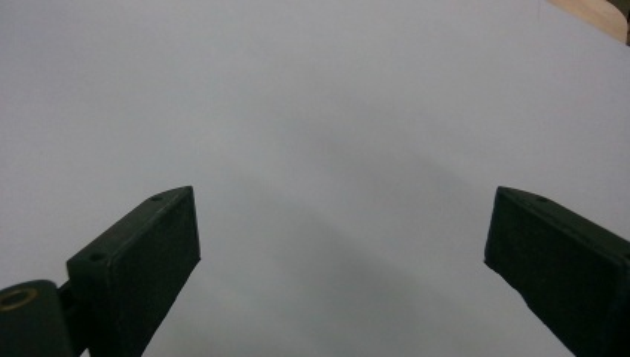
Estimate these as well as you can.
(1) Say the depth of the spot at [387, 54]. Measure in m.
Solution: Looking through the camera, the spot at [387, 54] is about 0.194m away.
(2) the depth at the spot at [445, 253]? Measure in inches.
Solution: The spot at [445, 253] appears at a camera distance of 5.8in.
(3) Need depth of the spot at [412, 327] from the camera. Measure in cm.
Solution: The estimated depth of the spot at [412, 327] from the camera is 13.1cm.
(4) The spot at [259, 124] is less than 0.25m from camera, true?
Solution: Yes.
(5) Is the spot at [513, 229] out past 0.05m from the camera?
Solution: Yes.
